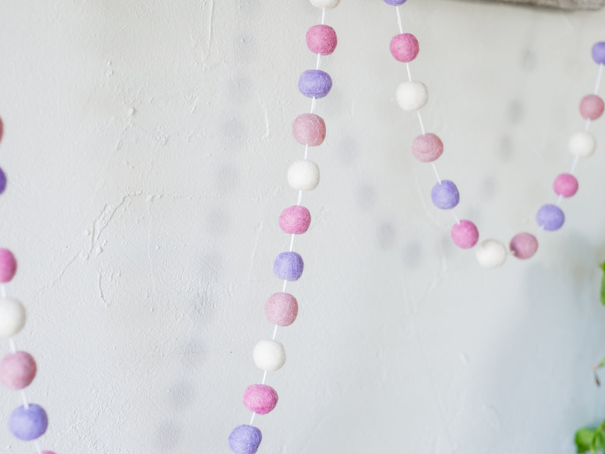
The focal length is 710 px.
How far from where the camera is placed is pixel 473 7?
77 centimetres

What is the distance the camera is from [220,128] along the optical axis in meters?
0.64

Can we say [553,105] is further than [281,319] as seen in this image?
Yes

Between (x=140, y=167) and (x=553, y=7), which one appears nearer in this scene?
(x=140, y=167)

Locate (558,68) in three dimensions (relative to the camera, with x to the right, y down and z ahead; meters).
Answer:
(0.31, -0.19, 0.85)

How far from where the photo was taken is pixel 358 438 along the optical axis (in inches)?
28.8

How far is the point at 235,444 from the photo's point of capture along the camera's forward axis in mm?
584

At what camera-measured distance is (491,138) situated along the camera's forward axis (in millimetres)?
802

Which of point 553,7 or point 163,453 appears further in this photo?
point 553,7

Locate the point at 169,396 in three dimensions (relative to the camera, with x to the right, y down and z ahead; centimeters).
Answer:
(-12, 15, 63)

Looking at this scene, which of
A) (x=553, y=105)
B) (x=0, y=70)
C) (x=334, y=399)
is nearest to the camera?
(x=0, y=70)

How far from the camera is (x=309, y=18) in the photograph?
0.68 meters

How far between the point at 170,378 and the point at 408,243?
0.29 metres

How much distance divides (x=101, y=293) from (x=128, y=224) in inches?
2.5

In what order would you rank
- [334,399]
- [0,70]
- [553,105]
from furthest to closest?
[553,105] > [334,399] > [0,70]

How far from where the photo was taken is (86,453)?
0.60 metres

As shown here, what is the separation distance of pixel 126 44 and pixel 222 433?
361 millimetres

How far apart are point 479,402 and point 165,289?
1.32ft

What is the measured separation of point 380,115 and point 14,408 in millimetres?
433

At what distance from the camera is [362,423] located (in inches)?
28.9

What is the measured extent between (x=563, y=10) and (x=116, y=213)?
1.92 feet

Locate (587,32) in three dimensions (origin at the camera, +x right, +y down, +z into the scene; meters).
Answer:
(0.35, -0.24, 0.87)

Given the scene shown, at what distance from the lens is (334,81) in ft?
2.28
